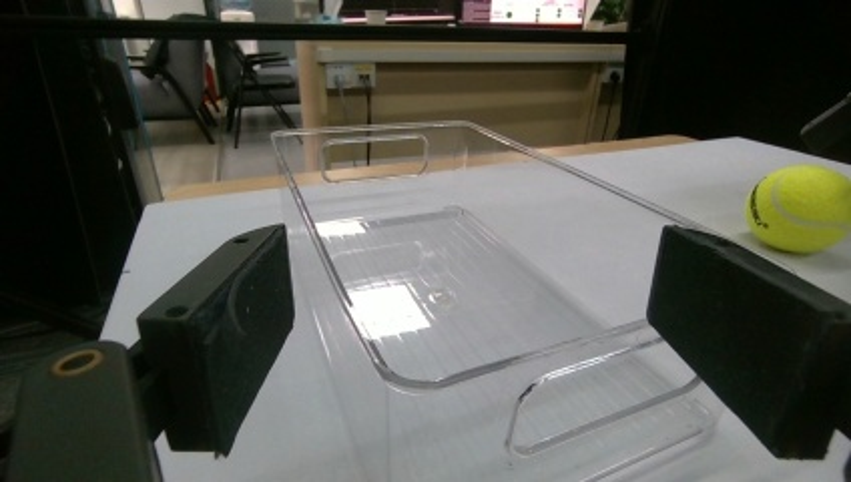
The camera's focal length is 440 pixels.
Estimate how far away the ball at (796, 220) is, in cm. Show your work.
Physical span ~ 6.6 cm
Edges: (796, 165), (796, 252)
Span in pixels = 252 - 165 = 87 px
Distance from the camera = focal length * physical span / span in pixels = 440 * 6.6 / 87 = 33.4 cm
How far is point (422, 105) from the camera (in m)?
1.44
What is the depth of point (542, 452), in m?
0.18
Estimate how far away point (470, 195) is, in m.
0.42
